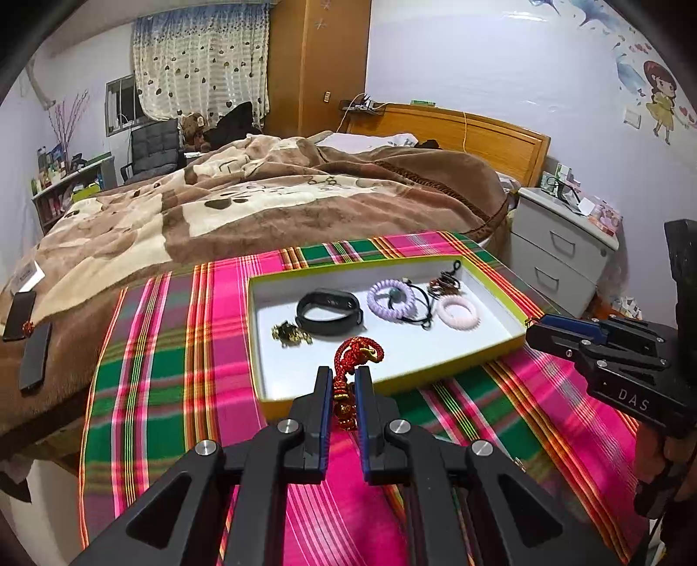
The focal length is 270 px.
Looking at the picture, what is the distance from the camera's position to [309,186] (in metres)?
0.82

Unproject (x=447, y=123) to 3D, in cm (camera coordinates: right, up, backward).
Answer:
(56.6, 100.6, -116.3)

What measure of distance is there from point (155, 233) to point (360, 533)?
0.71 metres

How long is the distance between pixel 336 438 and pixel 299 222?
52.8cm

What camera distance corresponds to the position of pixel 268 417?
0.18m

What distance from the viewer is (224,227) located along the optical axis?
560 mm

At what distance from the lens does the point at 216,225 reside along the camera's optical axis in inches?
22.52

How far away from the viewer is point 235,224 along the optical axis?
0.57m

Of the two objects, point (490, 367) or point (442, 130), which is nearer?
point (490, 367)

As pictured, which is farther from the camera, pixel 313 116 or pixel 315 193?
pixel 313 116

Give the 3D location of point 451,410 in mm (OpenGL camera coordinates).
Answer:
(89, -89, -199)

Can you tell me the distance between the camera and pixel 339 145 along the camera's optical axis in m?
1.41

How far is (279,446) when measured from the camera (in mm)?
65

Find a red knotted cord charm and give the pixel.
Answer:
(354, 354)

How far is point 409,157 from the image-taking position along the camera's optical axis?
2.914 ft

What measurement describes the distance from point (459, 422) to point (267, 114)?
2663mm

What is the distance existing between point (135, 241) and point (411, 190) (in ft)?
2.76

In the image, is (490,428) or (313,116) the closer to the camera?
(490,428)
